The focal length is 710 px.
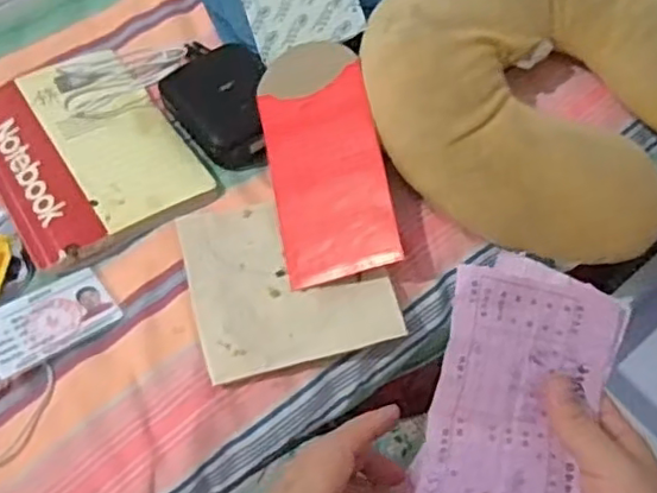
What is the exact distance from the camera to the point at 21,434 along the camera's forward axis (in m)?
0.47

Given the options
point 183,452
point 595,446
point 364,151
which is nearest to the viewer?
point 595,446

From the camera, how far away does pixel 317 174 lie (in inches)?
20.74

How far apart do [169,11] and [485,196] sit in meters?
0.35

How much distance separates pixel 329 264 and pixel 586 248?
7.38 inches

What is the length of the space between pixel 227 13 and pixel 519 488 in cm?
46.8

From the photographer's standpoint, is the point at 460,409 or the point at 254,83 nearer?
the point at 460,409

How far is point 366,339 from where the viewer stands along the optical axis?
1.615 feet

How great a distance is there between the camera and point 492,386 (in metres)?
0.36

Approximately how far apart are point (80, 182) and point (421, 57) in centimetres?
27.2

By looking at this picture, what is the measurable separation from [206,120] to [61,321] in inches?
7.29

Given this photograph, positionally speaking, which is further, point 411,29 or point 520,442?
point 411,29

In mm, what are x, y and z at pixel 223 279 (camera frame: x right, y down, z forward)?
(-74, 24, 513)

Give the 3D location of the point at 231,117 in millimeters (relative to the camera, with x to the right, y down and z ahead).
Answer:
(-76, -102, 562)

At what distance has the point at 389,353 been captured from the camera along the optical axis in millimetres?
518

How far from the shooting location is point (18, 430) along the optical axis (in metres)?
0.47

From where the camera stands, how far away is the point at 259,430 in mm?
481

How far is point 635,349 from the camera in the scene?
2.103ft

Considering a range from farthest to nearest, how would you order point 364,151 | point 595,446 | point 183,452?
1. point 364,151
2. point 183,452
3. point 595,446

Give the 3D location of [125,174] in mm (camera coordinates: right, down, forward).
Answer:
(-155, -56, 551)

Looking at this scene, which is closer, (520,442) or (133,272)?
(520,442)

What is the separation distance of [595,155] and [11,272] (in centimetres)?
42.7

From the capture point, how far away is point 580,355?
37.2cm
